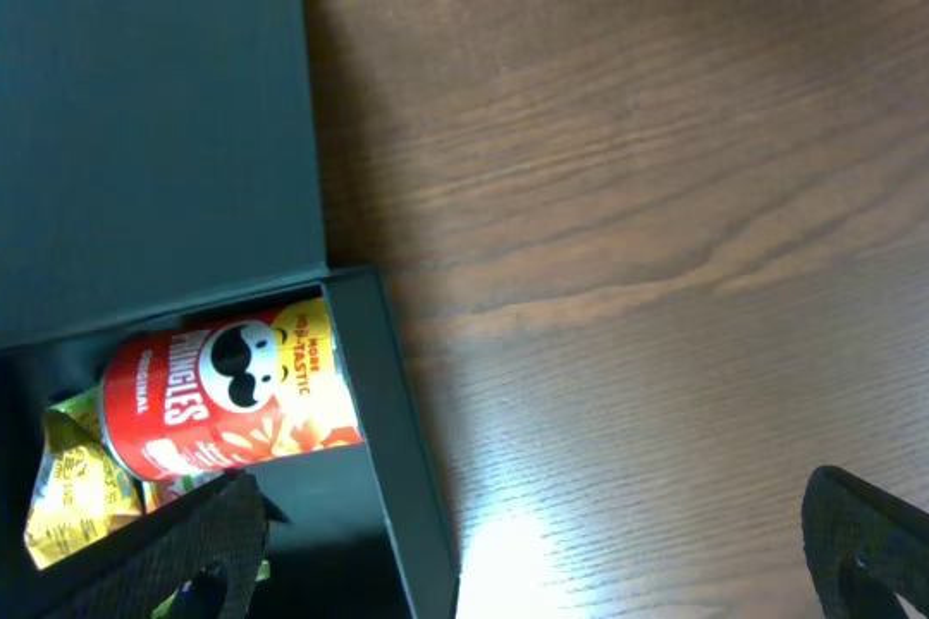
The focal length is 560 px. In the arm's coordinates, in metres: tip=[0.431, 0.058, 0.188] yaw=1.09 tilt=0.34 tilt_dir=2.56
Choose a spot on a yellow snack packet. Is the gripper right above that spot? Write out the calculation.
Yellow snack packet: pixel (85, 504)
Spot straight below the gripper: (514, 340)
Gap right in the image ≈ -0.198 m
Gap up in the image ≈ -0.070 m
Image right, in the arm's axes = (cos(yaw), sin(yaw)) = (cos(1.09), sin(1.09)) = (0.462, 0.887)
Image up, in the arm's axes = (-sin(yaw), cos(yaw)) = (-0.887, 0.462)
Move = gap right * image right + gap up * image up = -0.198 * (0.462, 0.887) + (-0.070) * (-0.887, 0.462) = (-0.029, -0.208) m
New position = tip + move = (0.431, 0.058) + (-0.029, -0.208) = (0.402, -0.150) m
Length of the move = sqrt((-0.029)^2 + (-0.208)^2) = 0.210 m
Lined up (within 0.02 m)? 0.210 >= 0.02, so no
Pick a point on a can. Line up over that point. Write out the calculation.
Can: pixel (226, 392)
Spot straight below the gripper: (514, 340)
Gap right in the image ≈ -0.114 m
Gap up in the image ≈ -0.010 m
Image right, in the arm's axes = (cos(yaw), sin(yaw)) = (cos(1.09), sin(1.09)) = (0.462, 0.887)
Image up, in the arm's axes = (-sin(yaw), cos(yaw)) = (-0.887, 0.462)
Move = gap right * image right + gap up * image up = -0.114 * (0.462, 0.887) + (-0.010) * (-0.887, 0.462) = (-0.044, -0.106) m
New position = tip + move = (0.431, 0.058) + (-0.044, -0.106) = (0.387, -0.048) m
Length of the move = sqrt((-0.044)^2 + (-0.106)^2) = 0.115 m
Already lined up (within 0.02 m)? 0.115 >= 0.02, so no
